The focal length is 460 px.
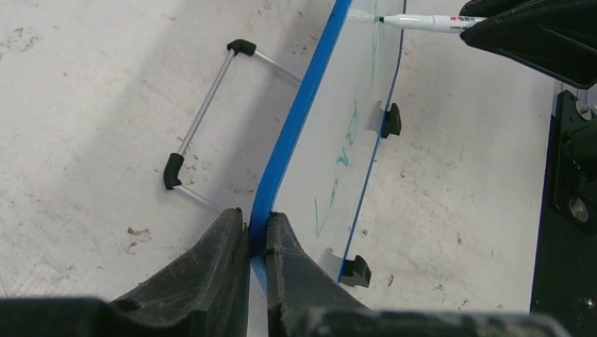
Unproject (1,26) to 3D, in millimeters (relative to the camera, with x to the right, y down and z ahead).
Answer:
(-207, -99, 306)

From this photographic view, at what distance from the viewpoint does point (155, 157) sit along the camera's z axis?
327 mm

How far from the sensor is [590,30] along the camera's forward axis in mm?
262

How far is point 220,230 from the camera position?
0.394 ft

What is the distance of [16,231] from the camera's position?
26.7cm

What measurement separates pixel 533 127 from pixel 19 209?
1.808 feet

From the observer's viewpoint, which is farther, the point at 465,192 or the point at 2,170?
the point at 465,192

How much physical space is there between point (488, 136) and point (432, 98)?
8.2cm

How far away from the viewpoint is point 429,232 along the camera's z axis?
16.84 inches

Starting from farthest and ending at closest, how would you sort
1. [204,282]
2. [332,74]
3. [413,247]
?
[413,247] > [332,74] > [204,282]

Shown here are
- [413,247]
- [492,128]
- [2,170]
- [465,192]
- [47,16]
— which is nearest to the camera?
[2,170]

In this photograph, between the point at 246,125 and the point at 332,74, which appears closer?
the point at 332,74

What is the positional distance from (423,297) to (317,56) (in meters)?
0.291

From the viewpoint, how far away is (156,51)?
359 mm

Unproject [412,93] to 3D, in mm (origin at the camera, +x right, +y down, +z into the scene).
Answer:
(118, -79, 487)

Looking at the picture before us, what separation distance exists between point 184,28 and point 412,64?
25.1cm

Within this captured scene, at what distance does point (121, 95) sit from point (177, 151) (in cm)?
5.8

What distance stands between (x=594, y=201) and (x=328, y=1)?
1.294 feet

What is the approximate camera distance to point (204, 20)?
1.287 feet

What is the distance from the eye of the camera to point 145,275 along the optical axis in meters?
0.294

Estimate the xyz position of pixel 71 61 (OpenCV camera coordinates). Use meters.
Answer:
(-0.164, -0.078, 0.322)

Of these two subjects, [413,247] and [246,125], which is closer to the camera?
[246,125]

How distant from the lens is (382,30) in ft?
0.964
